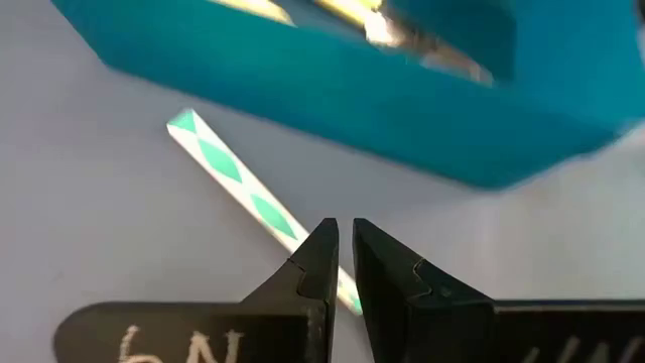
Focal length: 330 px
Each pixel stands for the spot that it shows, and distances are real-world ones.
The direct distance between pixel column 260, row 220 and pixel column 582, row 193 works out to 16.4cm.
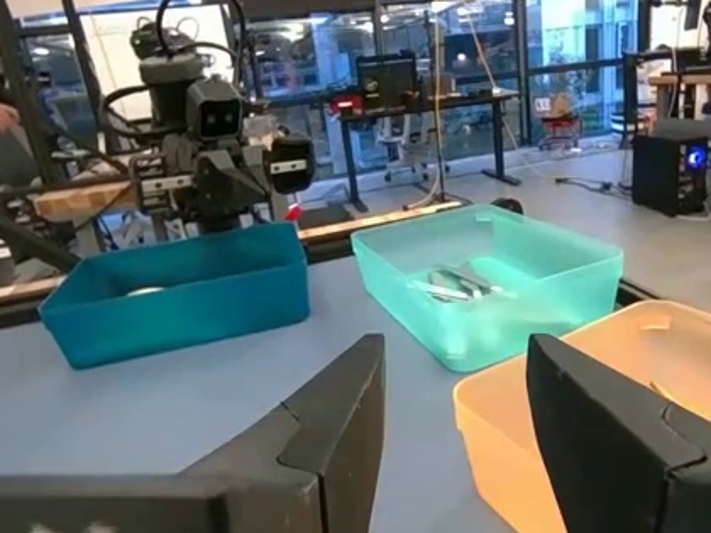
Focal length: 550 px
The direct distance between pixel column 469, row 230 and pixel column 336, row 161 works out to 417.3cm.
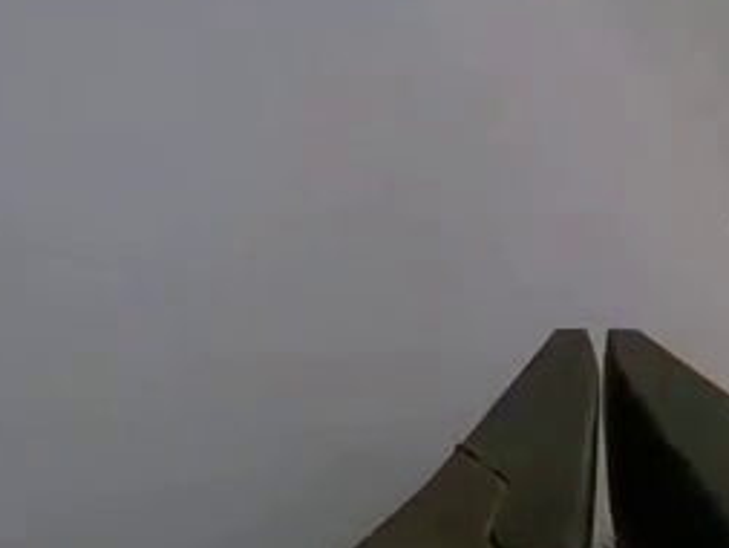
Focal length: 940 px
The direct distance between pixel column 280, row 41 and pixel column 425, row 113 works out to 2.9cm.
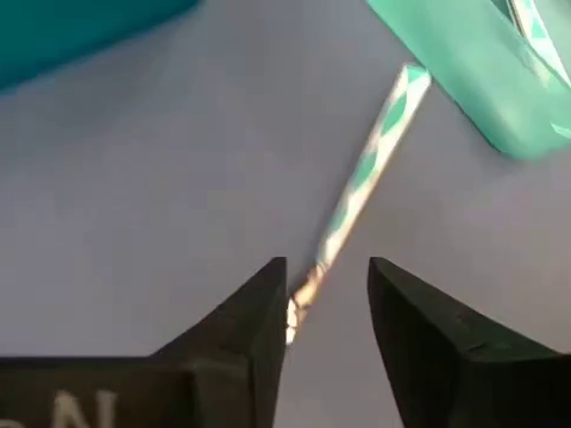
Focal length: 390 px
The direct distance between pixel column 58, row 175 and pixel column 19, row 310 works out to 7.2cm.
